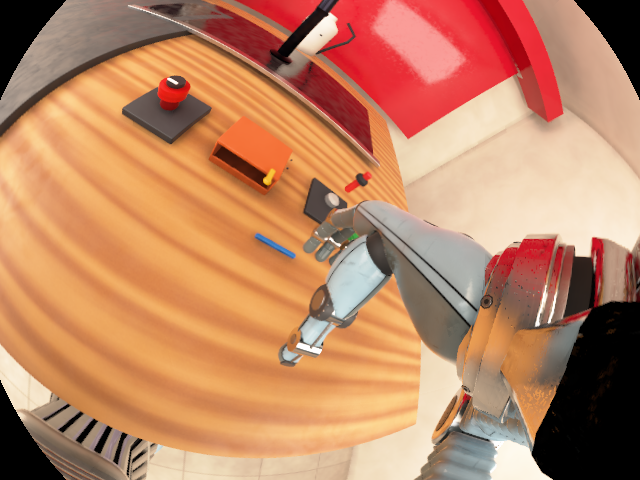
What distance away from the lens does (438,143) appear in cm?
170.1

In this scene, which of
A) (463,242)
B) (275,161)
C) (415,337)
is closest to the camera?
(463,242)

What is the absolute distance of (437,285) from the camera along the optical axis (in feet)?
0.191

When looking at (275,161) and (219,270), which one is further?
(275,161)

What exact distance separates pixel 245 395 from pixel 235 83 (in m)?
0.610

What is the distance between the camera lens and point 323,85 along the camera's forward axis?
709 millimetres

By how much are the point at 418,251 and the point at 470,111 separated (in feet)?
7.201

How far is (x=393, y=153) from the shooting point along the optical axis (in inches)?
39.83

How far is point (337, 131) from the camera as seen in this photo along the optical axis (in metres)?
0.628

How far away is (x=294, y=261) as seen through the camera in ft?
1.049

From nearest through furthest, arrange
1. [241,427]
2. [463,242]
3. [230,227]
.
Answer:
[463,242], [241,427], [230,227]

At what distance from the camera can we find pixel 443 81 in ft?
3.653

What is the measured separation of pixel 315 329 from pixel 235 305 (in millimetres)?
150

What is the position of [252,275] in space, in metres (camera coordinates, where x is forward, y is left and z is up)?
(0.264, 0.089, -0.047)

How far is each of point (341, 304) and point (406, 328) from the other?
0.448 metres

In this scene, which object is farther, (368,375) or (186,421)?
(368,375)

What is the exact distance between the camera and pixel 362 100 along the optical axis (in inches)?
45.23

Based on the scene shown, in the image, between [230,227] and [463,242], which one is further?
[230,227]

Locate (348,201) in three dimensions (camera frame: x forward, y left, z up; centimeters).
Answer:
(49.2, -6.8, 9.2)

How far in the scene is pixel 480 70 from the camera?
2.996 feet

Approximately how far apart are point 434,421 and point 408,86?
2.386 metres

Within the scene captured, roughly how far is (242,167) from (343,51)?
1.526 metres

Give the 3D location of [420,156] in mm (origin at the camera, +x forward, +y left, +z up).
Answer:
(1872, -1030, 855)
